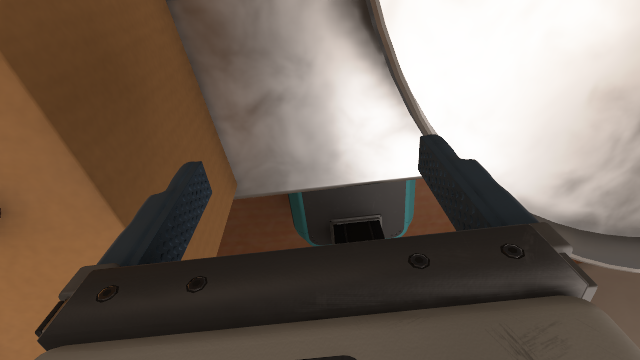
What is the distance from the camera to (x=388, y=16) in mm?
269

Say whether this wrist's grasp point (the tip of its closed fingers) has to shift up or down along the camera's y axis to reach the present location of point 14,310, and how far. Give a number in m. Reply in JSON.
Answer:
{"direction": "down", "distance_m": 0.082}

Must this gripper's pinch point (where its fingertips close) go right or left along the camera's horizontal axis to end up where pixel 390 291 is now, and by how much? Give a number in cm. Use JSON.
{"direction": "right", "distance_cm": 1.8}

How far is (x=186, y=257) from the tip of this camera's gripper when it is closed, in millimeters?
136

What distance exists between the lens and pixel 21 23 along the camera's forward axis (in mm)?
132

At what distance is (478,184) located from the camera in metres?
0.11

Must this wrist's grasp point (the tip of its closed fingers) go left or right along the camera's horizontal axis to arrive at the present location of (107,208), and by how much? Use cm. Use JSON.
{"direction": "left", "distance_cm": 10.8}

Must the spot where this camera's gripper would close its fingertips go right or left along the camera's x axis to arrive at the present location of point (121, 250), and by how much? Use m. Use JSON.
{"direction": "left", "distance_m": 0.062}

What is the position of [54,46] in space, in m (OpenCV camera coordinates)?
(-0.124, -0.063, 0.147)

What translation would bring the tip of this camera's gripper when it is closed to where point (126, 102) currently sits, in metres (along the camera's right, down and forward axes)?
(-0.115, -0.040, 0.029)

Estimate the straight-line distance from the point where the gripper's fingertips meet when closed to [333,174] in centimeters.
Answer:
21.5

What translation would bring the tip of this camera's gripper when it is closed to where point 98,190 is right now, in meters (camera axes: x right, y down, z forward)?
(-0.109, 0.013, -0.003)

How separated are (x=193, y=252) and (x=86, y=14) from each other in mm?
167

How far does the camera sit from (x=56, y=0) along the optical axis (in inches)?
6.00

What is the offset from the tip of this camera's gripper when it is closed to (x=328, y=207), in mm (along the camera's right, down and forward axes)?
(33, 101, 894)

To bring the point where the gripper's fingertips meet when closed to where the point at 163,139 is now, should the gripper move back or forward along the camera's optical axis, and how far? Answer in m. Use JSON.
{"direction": "forward", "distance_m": 0.064}

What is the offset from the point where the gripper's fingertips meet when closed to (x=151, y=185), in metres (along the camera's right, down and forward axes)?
(-0.106, 0.011, 0.041)

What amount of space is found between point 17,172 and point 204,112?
183 millimetres

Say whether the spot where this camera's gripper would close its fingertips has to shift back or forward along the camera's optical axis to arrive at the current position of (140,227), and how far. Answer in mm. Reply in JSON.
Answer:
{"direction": "back", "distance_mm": 50}

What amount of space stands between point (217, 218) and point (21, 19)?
201 mm
